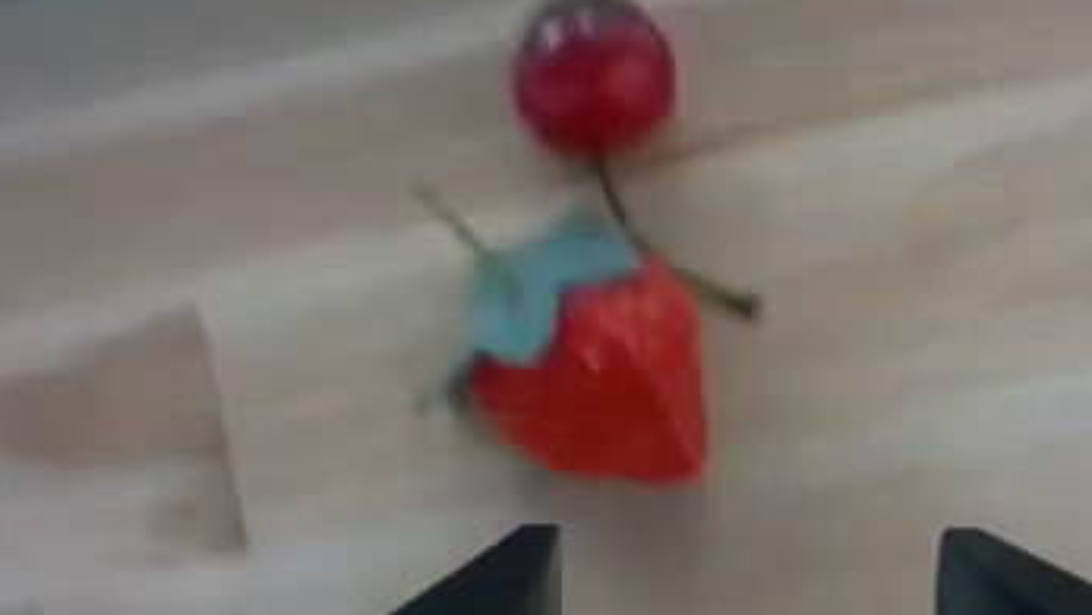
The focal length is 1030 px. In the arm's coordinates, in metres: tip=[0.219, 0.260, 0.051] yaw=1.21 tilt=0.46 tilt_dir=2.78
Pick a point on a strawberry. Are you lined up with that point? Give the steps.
Strawberry: pixel (598, 380)
Spot straight below the gripper: (727, 552)
Error right in the image ≈ -0.018 m
Error up in the image ≈ 0.022 m
Image right, in the arm's axes = (cos(yaw), sin(yaw)) = (cos(1.21), sin(1.21)) = (0.353, 0.936)
Image up, in the arm's axes = (-sin(yaw), cos(yaw)) = (-0.936, 0.353)
Move = error right × image right + error up × image up = -0.018 × (0.353, 0.936) + 0.022 × (-0.936, 0.353) = (-0.027, -0.009) m
Target = tip + move = (0.219, 0.260) + (-0.027, -0.009) = (0.192, 0.251) m
Length of the move = √((-0.027)² + (-0.009)²) = 0.028 m
Lined up (within 0.02 m)? 0.028 ≥ 0.02, so no
